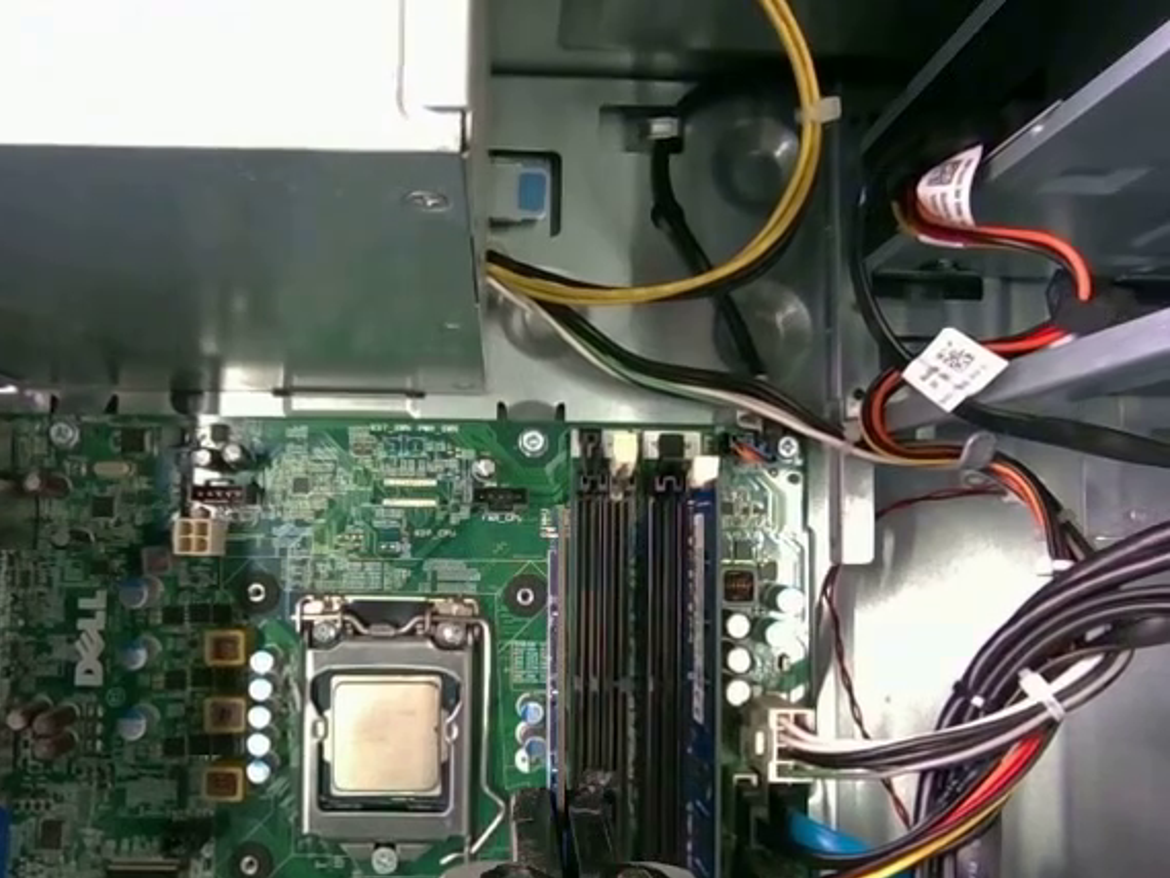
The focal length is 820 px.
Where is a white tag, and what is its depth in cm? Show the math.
Position in the image: (953, 368)
Endpoints: (928, 344), (977, 391)
Size in pixels = √((977 − 928)² + (391 − 344)²) = 68 px
Physical size ≈ 1.4 cm
Distance from the camera = focal length × physical size ÷ size in pixels = 820 × 1.4 ÷ 68 = 16.9 cm
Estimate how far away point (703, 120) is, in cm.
24.8
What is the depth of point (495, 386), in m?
0.243
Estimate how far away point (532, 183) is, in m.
0.245
